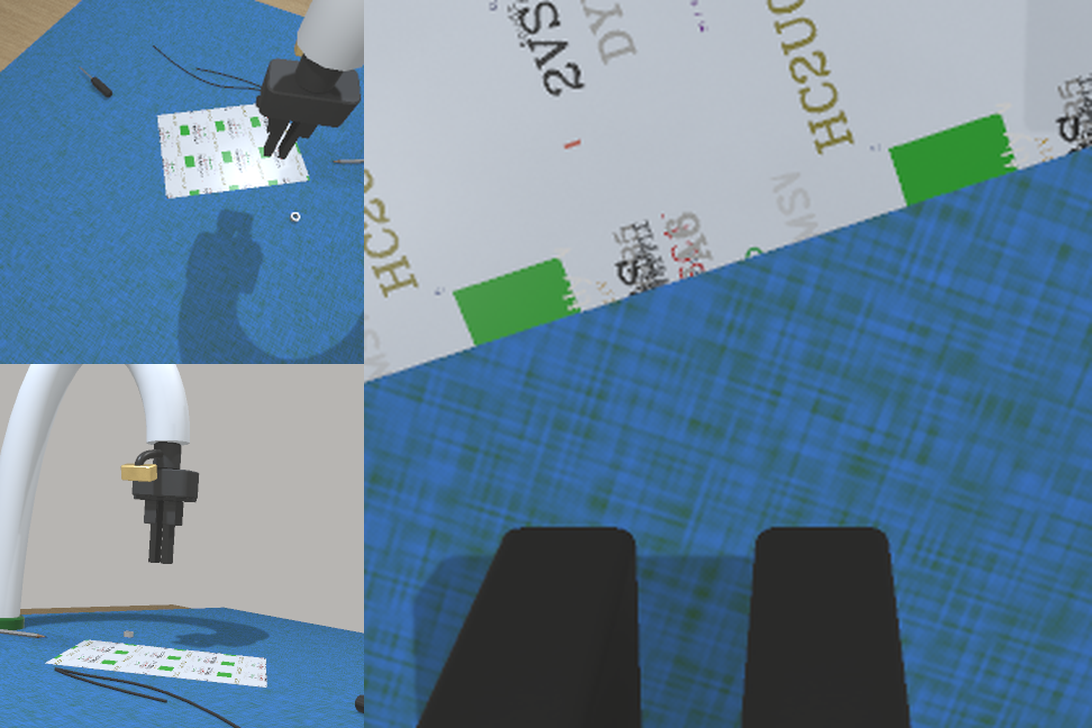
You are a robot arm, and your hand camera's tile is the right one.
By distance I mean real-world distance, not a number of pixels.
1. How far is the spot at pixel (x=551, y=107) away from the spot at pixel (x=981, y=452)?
approx. 0.10m
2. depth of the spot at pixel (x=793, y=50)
approx. 0.26m
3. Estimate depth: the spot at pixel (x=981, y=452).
approx. 0.28m
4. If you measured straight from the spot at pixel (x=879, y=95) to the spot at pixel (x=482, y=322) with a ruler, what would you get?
approx. 0.08m
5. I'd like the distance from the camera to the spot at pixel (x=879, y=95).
approx. 0.26m
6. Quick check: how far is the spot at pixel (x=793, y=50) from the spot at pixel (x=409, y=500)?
approx. 0.11m
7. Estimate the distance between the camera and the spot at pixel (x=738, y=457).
approx. 0.29m
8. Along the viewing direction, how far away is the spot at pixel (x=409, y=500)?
approx. 0.29m
